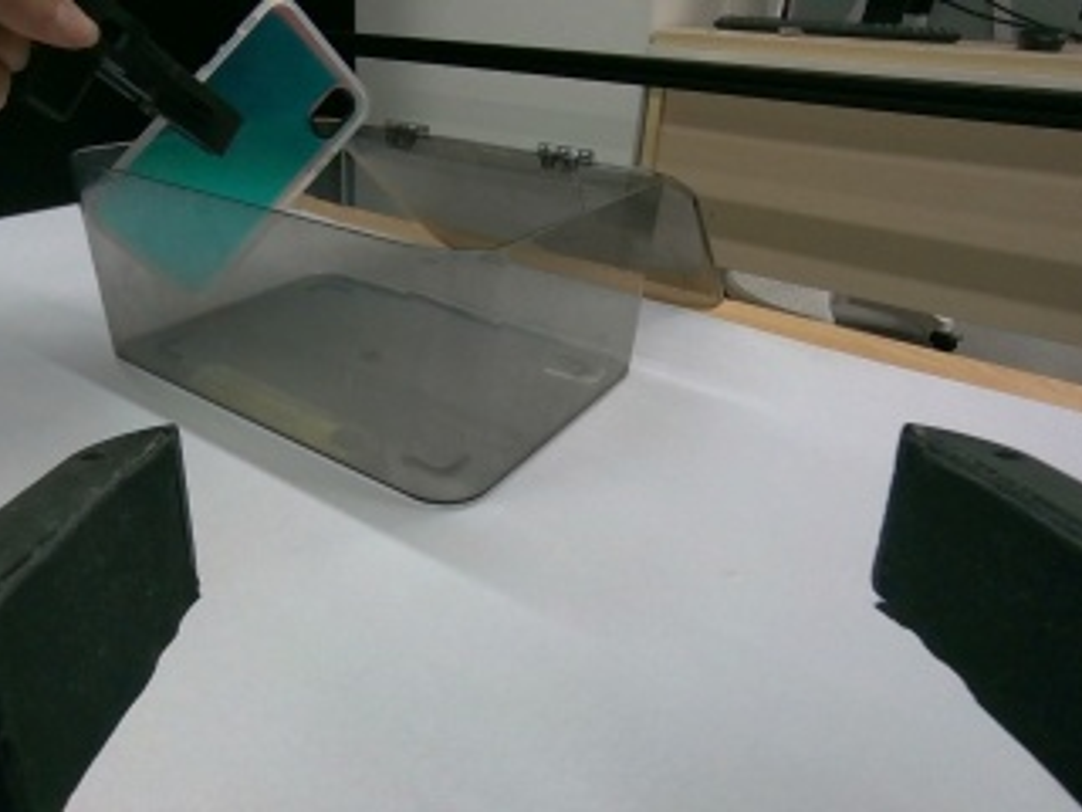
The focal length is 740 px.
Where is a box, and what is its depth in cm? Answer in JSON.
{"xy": [397, 316], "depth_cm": 24.2}
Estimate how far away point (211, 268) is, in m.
0.291
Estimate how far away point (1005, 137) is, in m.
1.136
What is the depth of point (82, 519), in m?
0.068
